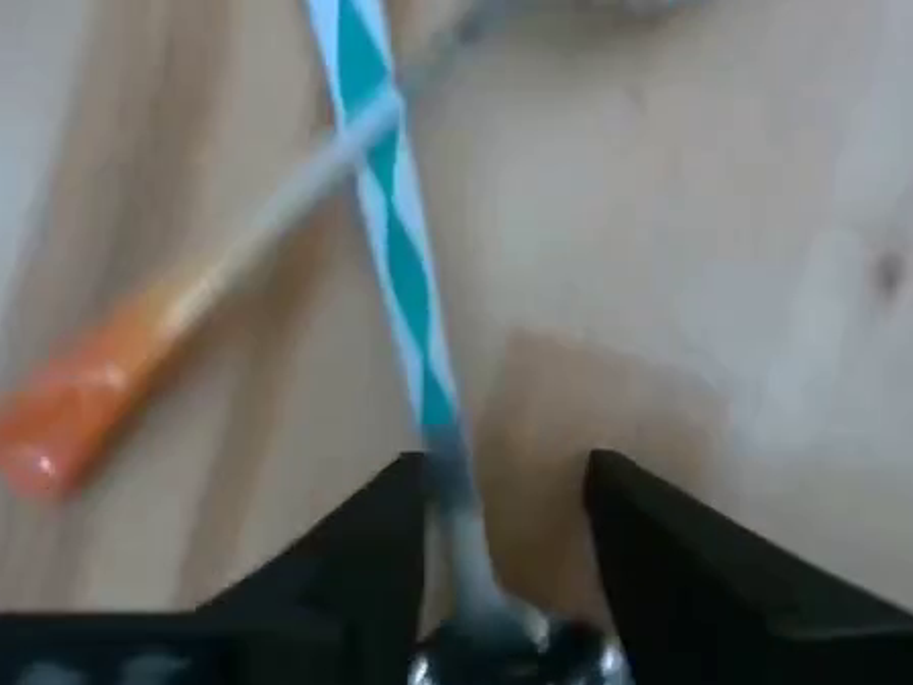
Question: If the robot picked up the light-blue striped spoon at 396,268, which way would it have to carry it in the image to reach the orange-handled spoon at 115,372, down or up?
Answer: down

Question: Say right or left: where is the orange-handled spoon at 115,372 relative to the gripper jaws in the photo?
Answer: left

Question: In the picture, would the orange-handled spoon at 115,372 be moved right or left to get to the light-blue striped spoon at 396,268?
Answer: right

